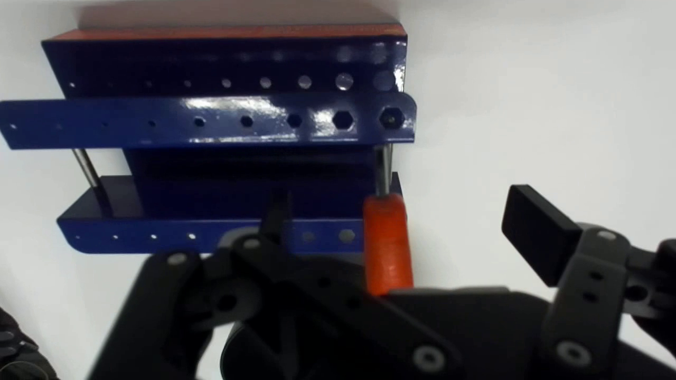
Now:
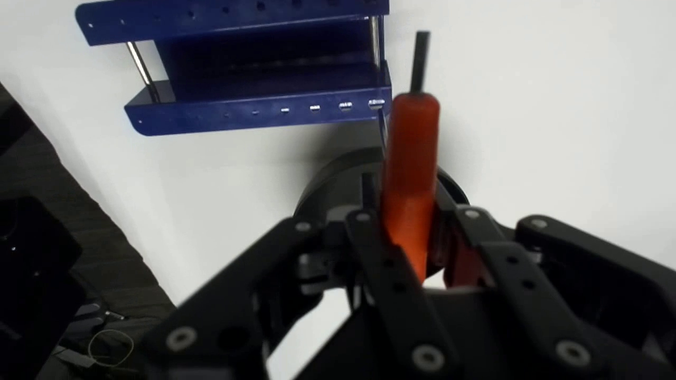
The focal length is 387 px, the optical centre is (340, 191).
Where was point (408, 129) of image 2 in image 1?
moved
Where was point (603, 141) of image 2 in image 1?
hidden
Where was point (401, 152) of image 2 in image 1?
moved
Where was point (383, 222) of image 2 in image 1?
moved
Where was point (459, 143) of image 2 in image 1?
[433, 261]
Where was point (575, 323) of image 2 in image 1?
on the gripper
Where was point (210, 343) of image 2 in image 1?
on the gripper
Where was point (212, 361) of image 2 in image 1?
on the gripper
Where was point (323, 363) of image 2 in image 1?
on the gripper
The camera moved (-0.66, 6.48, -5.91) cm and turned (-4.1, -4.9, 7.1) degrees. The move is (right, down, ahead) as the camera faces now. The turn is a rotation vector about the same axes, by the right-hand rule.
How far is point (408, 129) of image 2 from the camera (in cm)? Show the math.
Same point in image 1: it moved, so can't triangulate
Estimated depth ~ 13.6 cm
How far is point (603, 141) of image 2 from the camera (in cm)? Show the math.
Same point in image 1: hidden, so can't triangulate
Estimated depth ~ 33.6 cm
